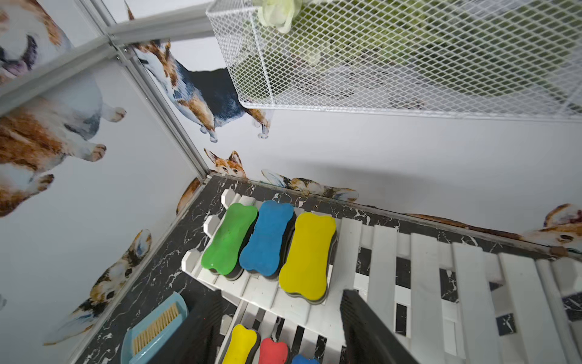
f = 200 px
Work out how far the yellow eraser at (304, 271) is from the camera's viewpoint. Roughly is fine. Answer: 17cm
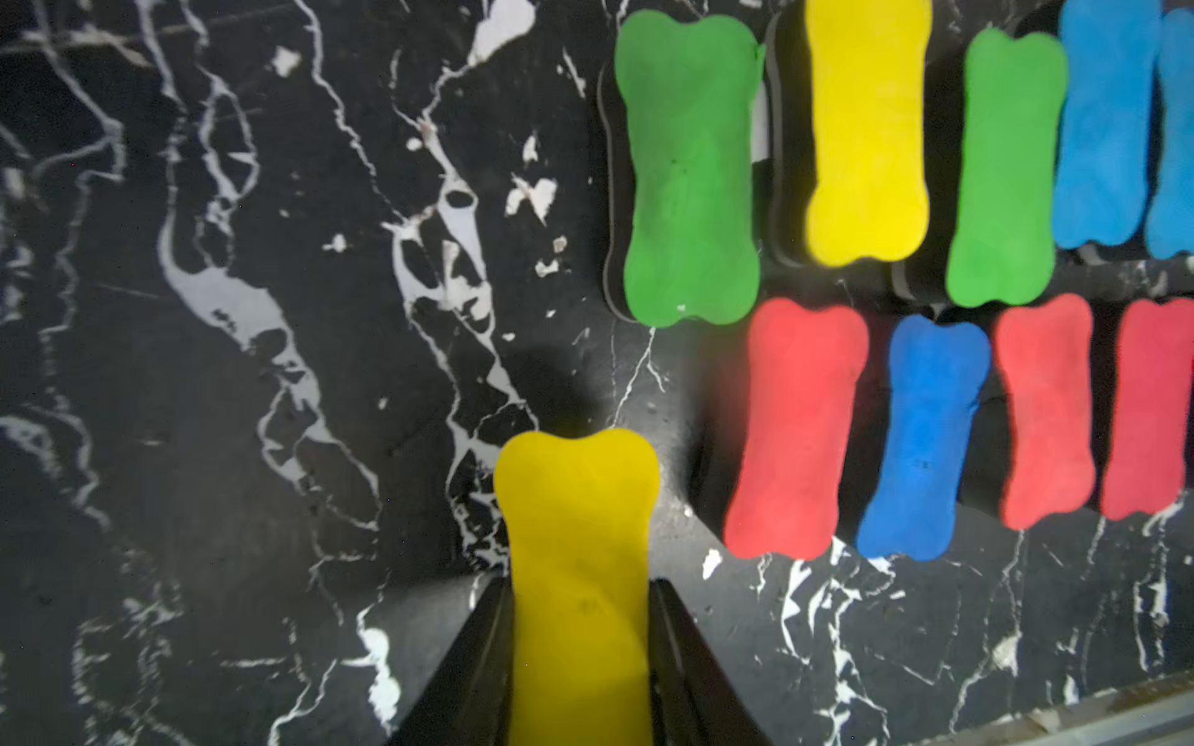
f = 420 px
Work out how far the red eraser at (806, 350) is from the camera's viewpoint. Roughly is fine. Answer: 12cm
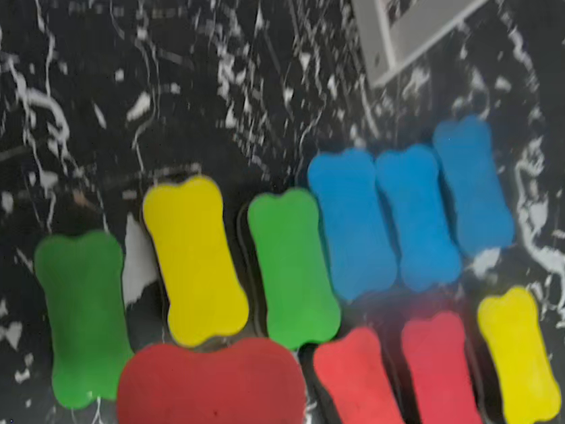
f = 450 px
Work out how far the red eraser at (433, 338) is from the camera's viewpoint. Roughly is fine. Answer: 24cm
